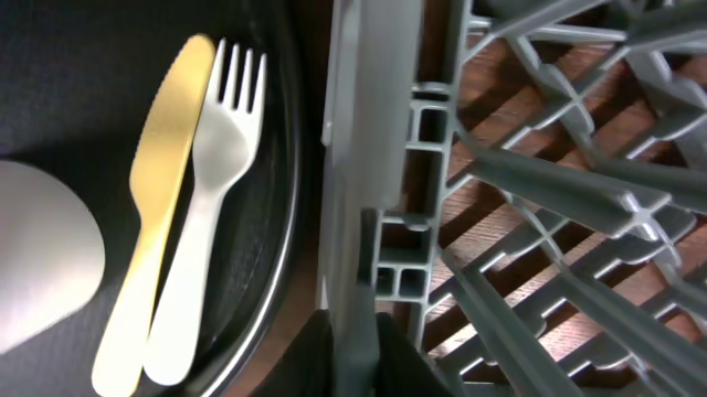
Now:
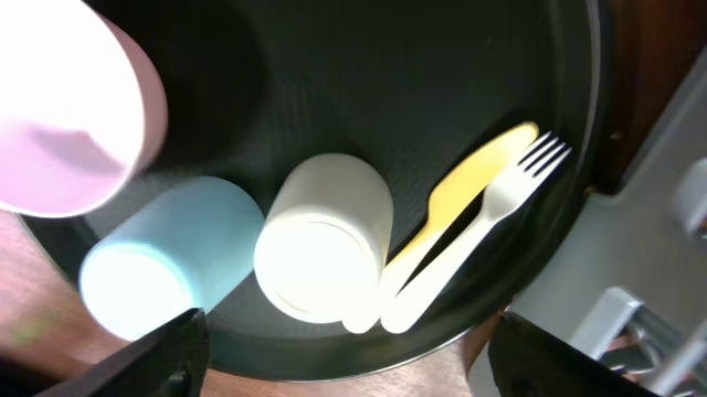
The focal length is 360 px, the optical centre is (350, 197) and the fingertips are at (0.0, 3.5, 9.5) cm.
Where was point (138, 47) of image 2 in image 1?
out of view
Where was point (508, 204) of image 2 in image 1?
[229, 163]
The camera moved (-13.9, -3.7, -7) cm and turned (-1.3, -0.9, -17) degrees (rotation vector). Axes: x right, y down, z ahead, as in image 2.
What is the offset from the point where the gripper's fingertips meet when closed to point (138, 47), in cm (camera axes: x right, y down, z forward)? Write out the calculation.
Same point in image 1: out of view, so can't triangulate
Depth by eye ≈ 19.8 cm
Right of the camera = (x - centre x) * depth / focal length = (138 - 350) * 19.8 / 360 = -11.7 cm
Down from the camera = (y - centre y) * depth / focal length = (47 - 197) * 19.8 / 360 = -8.2 cm
From the fingertips = (right, down, depth) - fingertips = (-11.7, -8.2, 19.8) - (0.0, 3.5, 9.5) = (-11.7, -11.7, 10.3) cm
Between the fingers? no
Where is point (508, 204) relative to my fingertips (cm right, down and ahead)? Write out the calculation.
Same point in image 1: (229, 163)
Lens distortion: small
Without the rotation = (229, 163) rotated by (1.3, 0.9, 17) degrees = (251, 122)
Shift in x = 251 - 508 = -257 px
Pixels from centre = 251 - 350 = -99 px
Depth = (focal length * move right - pixels from centre * move ahead) / shift = (360 * (-13.9) - (-99) * (-7)) / (-257) = (-5004 - 693) / (-257) = -5697 / (-257) = 22.2 cm
Right of the camera = (x - centre x) * depth / focal length = (508 - 350) * 22.2 / 360 = 9.7 cm
Down from the camera = (y - centre y) * depth / focal length = (204 - 197) * 22.2 / 360 = 0.4 cm
From the fingertips = (right, down, depth) - fingertips = (9.7, 0.4, 22.2) - (0.0, 3.5, 9.5) = (9.7, -3.1, 12.7) cm
Between the fingers? no
